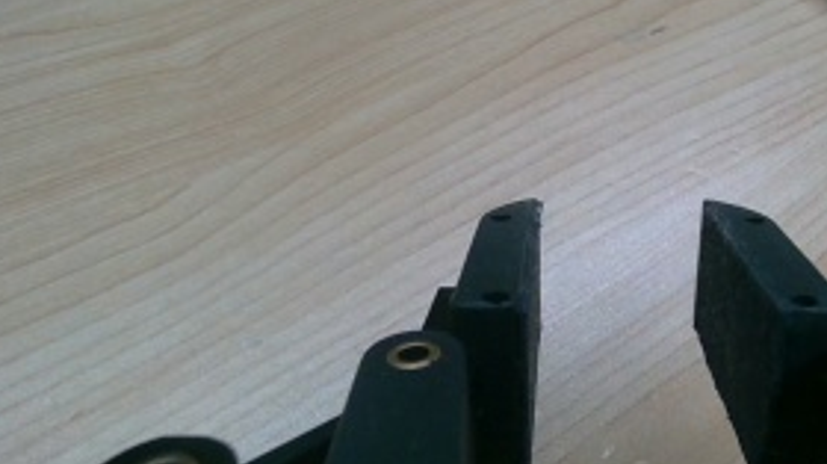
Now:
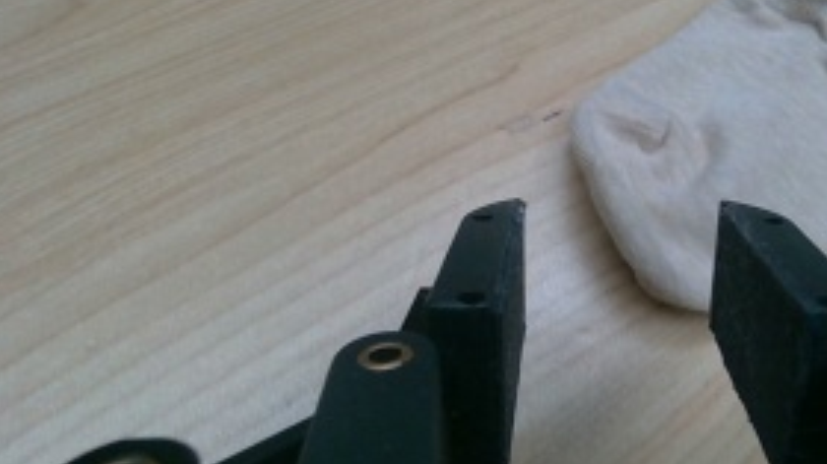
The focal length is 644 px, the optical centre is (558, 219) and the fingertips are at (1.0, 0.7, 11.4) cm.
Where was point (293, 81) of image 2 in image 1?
[452, 7]
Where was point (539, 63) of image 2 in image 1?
out of view
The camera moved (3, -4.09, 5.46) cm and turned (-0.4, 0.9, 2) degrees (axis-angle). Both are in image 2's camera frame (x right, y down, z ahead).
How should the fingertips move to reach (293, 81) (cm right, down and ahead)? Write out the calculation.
In image 1: (452, 7)
Lens distortion: small
Without the rotation = (452, 7) rotated by (0.4, -0.9, -2) degrees = (434, 5)
Parallax in x = 434 - 293 = 141 px
Pixels from centre = 434 - 558 = -124 px
Depth = (focal length * move right - pixels from centre * move ahead) / parallax = (644 * 3 - (-124) * 5.46) / 141 = (1932 - (-677.04)) / 141 = 2609.04 / 141 = 18.5 cm
Right of the camera = (x - centre x) * depth / focal length = (293 - 558) * 18.5 / 644 = -7.6 cm
Down from the camera = (y - centre y) * depth / focal length = (81 - 219) * 18.5 / 644 = -4.0 cm
Offset = (right, down, depth) - fingertips = (-7.6, -4.0, 18.5) - (1.0, 0.7, 11.4) = (-8.6, -4.7, 7.1) cm
Between the fingers? no
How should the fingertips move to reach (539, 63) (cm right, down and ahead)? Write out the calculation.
In image 1: out of view, so can't triangulate
Estimated depth: about 18.7 cm
Right of the camera = (x - centre x) * depth / focal length = (539 - 558) * 18.7 / 644 = -0.6 cm
Down from the camera = (y - centre y) * depth / focal length = (63 - 219) * 18.7 / 644 = -4.5 cm
Offset = (right, down, depth) - fingertips = (-0.6, -4.5, 18.7) - (1.0, 0.7, 11.4) = (-1.6, -5.2, 7.3) cm
Between the fingers? no
